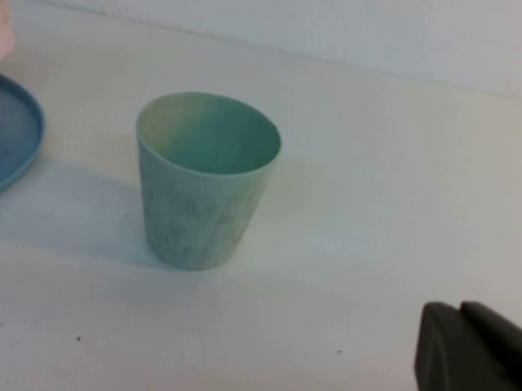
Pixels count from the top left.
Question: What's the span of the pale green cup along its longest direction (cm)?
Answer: 10.6

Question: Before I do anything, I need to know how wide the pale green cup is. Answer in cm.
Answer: 7.0

